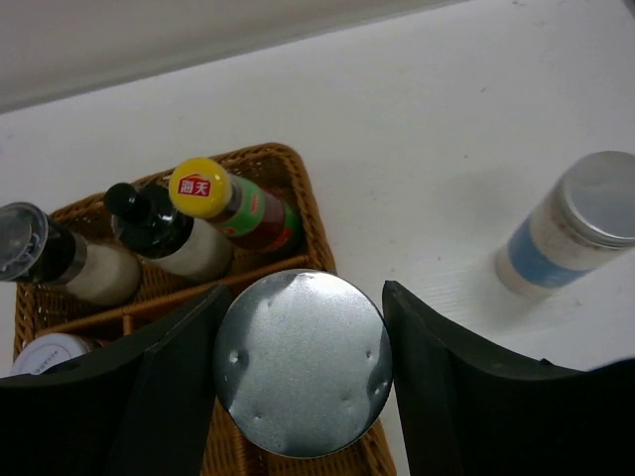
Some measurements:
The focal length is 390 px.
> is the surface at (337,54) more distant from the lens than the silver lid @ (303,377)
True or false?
True
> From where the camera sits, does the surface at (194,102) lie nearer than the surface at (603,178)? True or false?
False
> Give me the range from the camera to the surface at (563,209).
From the lens, the surface at (563,209) is about 23.3 cm away.
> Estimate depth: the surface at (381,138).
Along the camera's viewing axis, the surface at (381,138) is 43.4 cm out.
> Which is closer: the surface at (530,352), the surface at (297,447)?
In this photo, of the surface at (530,352) and the surface at (297,447), the one closer to the camera is the surface at (297,447).
